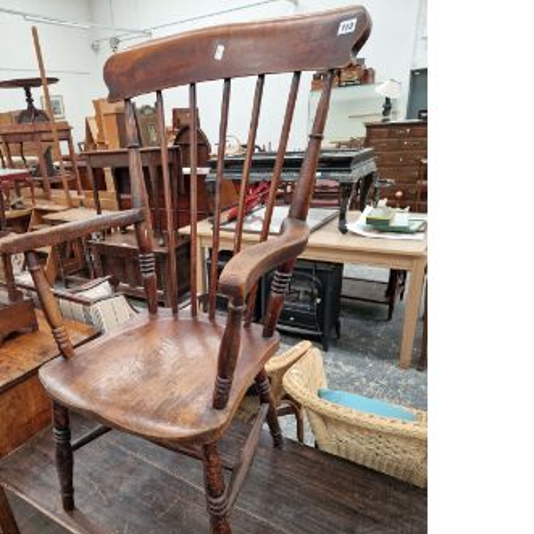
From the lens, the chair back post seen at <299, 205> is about 982 mm away.
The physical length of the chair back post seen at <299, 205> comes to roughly 529 mm.
